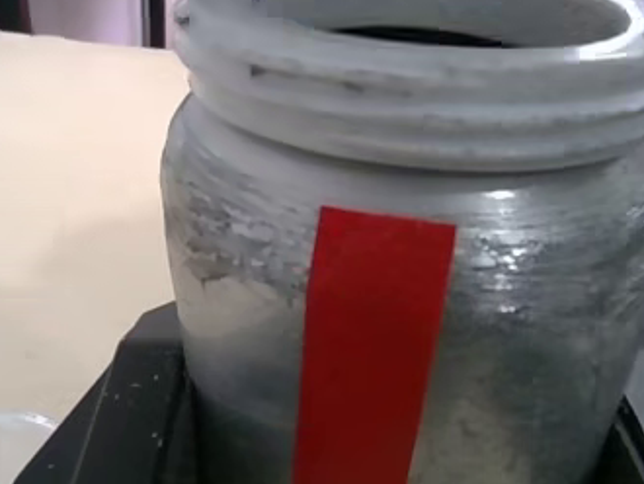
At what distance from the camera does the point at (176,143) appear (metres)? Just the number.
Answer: 0.065
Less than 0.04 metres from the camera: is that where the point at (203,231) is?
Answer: No.
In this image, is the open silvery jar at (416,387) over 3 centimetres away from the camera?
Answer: Yes.
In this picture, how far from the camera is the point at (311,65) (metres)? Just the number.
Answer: 0.054
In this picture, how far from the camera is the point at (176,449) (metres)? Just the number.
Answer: 0.066
